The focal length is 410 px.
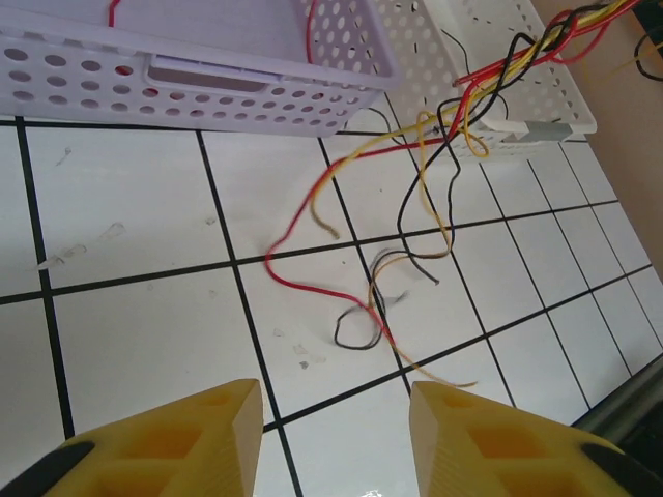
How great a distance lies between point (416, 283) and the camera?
13.01 inches

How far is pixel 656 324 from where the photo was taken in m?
0.508

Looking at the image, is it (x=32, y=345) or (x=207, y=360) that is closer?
(x=32, y=345)

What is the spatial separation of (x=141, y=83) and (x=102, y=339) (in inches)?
5.38

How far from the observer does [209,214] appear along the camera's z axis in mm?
262

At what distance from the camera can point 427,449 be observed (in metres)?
0.079

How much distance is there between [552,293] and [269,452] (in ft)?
1.095

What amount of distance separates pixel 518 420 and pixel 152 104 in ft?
0.800

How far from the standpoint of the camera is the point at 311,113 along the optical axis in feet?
0.953

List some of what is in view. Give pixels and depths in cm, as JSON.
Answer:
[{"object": "white tiles", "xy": [342, 450], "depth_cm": 24.9}]

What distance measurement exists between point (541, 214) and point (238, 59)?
0.391 m

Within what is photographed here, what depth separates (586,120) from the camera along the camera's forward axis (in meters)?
0.431

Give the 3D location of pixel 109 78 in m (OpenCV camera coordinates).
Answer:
(-0.113, -0.089, 0.209)

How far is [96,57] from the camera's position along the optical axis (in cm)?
19.3

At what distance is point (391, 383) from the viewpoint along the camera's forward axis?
0.931 feet

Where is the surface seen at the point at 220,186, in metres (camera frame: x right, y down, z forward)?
(-0.073, -0.043, 0.273)

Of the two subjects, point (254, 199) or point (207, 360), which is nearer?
point (207, 360)

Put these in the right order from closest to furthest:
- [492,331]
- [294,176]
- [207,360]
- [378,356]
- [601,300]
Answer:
[207,360] → [378,356] → [294,176] → [492,331] → [601,300]
